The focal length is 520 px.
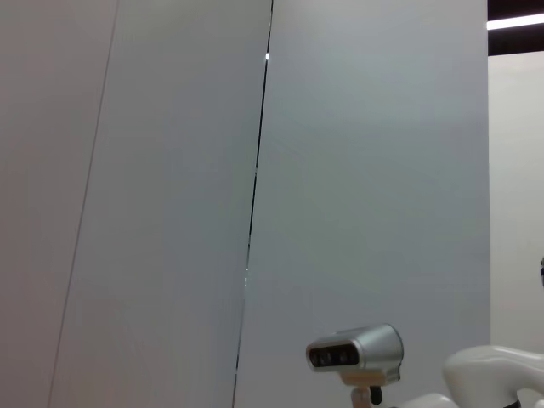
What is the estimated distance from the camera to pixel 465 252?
79.4 centimetres

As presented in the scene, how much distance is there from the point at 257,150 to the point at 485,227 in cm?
41.4

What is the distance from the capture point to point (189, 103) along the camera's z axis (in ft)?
2.533

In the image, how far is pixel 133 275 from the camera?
0.653 metres

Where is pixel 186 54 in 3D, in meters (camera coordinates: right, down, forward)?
(-0.118, -0.224, 0.770)

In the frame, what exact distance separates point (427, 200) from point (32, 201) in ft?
1.913

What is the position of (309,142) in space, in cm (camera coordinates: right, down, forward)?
(7.9, -11.5, 93.6)

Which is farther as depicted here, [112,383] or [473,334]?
[473,334]

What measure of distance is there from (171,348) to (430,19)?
0.697 metres

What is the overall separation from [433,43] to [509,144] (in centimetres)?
146.8

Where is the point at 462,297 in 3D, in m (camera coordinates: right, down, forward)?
(0.295, 0.137, 0.781)

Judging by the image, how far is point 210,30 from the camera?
0.831 metres

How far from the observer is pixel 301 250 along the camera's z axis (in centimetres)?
89.2

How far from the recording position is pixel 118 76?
2.092 feet

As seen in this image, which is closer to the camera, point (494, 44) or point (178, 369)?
point (178, 369)

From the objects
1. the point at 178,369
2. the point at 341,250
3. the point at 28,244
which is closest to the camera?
the point at 28,244

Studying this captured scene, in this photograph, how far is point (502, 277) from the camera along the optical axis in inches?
86.84

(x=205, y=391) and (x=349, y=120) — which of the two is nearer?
(x=205, y=391)

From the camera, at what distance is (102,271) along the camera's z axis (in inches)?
23.82

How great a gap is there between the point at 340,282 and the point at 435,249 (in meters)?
0.159

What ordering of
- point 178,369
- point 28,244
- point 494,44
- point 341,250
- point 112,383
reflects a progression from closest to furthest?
point 28,244
point 112,383
point 178,369
point 341,250
point 494,44

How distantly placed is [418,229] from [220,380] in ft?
1.316

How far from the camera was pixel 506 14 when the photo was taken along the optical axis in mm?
2683
